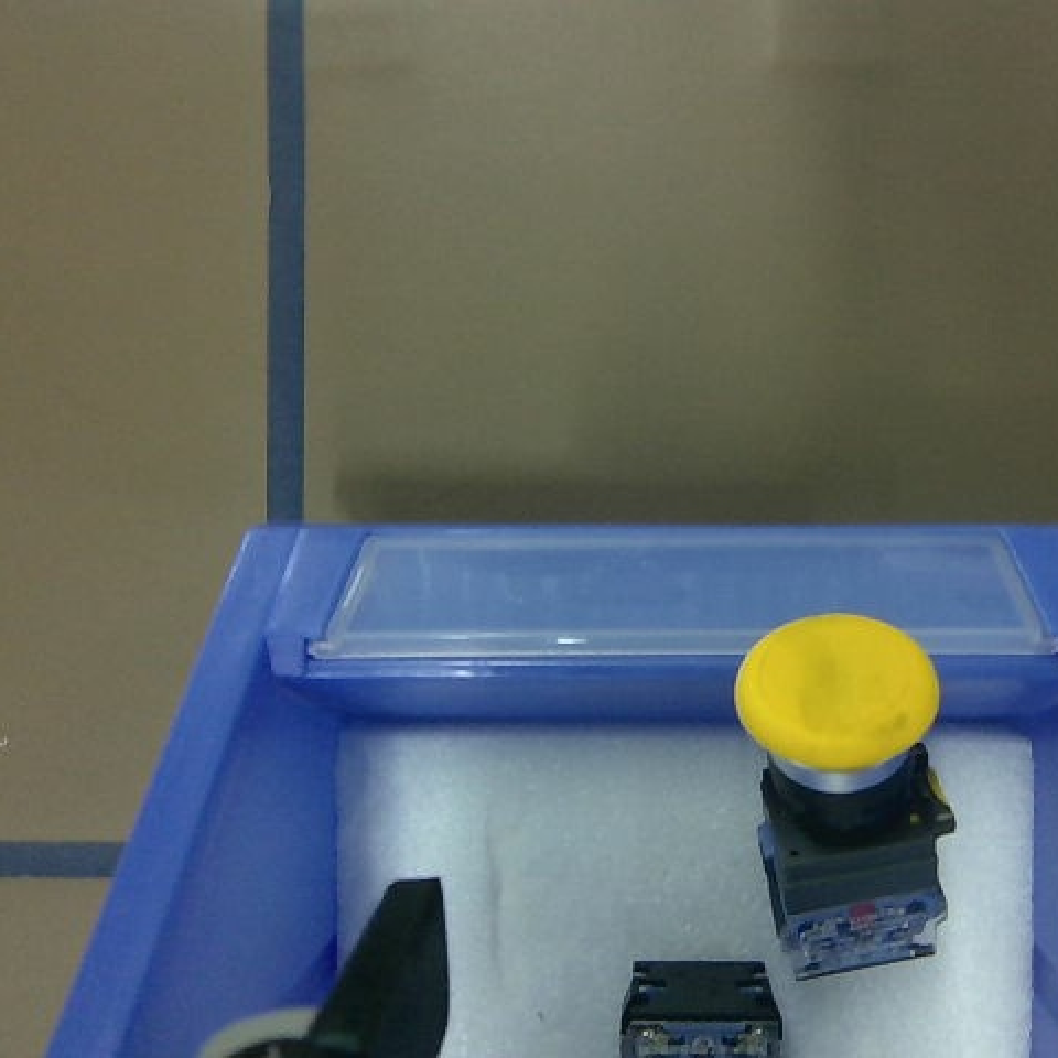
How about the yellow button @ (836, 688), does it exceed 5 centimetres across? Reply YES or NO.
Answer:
NO
